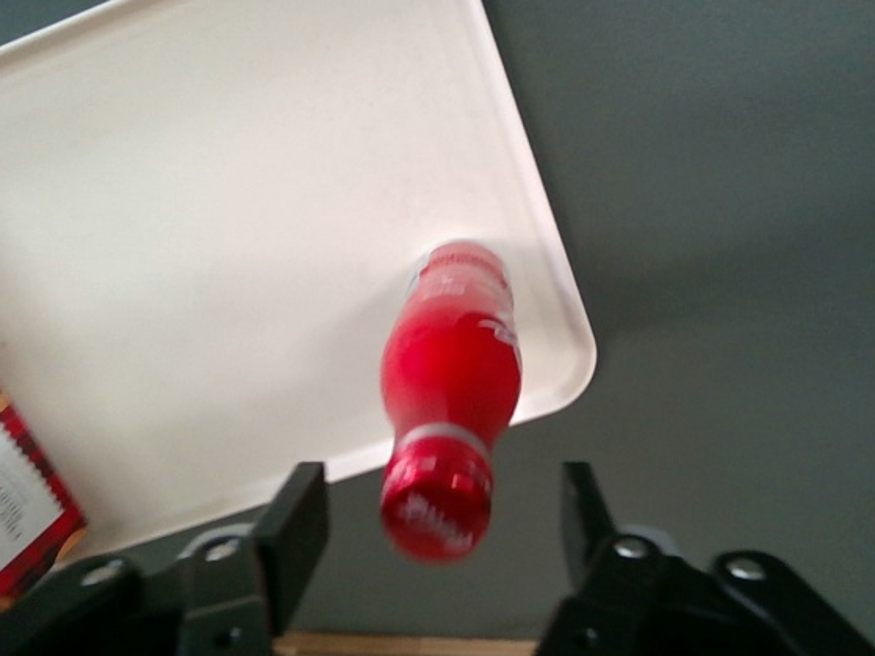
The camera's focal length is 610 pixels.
Input: Point to the bottle. (Use missing if it's out of view.)
Output: <448, 392>
Input: Find the tray and give the pixel. (Use missing if it's out of view.)
Output: <248, 218>
